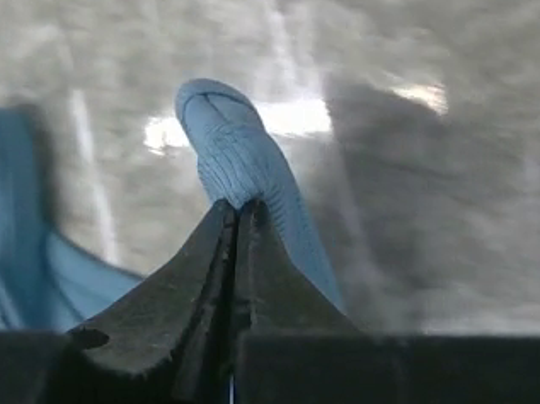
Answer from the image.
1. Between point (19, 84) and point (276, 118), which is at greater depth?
I'd go with point (19, 84).
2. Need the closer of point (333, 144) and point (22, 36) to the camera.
Point (333, 144) is nearer the lens.
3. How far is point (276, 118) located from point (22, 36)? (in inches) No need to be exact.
They're about 5 inches apart.
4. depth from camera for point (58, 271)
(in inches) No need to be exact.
It's 12 inches away.
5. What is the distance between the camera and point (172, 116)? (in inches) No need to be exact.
11 inches from the camera.
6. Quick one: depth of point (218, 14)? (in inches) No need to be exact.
Depth: 10 inches.
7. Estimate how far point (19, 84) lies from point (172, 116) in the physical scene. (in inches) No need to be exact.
It's about 3 inches.
